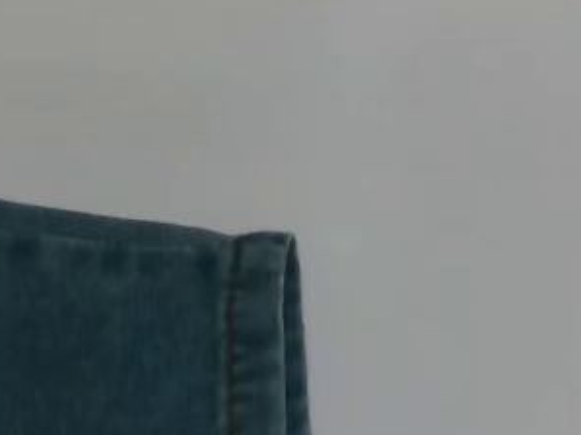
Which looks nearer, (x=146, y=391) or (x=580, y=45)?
(x=146, y=391)

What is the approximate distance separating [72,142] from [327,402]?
0.131 metres

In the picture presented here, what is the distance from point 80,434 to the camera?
0.324 m

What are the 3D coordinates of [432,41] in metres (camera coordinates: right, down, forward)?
(0.055, -0.068, 0.455)

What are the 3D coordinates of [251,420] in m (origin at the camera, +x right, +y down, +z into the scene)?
(-0.011, 0.057, 0.329)

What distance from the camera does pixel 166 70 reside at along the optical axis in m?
0.432

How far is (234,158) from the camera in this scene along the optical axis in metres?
0.405

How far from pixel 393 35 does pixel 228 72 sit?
0.223 ft

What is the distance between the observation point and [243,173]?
1.313 feet

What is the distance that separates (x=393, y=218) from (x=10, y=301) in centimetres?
12.7

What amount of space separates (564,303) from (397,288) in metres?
0.054

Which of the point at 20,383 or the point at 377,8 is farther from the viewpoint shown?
the point at 377,8

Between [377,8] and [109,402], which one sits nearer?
[109,402]

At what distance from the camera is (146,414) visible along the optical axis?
329mm

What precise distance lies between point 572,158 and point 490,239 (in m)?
0.053

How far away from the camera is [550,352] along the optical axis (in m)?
0.360

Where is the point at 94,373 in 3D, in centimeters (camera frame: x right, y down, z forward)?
(-5.6, 4.5, 33.6)

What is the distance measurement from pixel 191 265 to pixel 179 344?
29mm

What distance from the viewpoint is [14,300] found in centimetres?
35.0

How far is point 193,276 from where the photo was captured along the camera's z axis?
359mm

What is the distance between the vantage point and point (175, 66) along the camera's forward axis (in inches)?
17.05
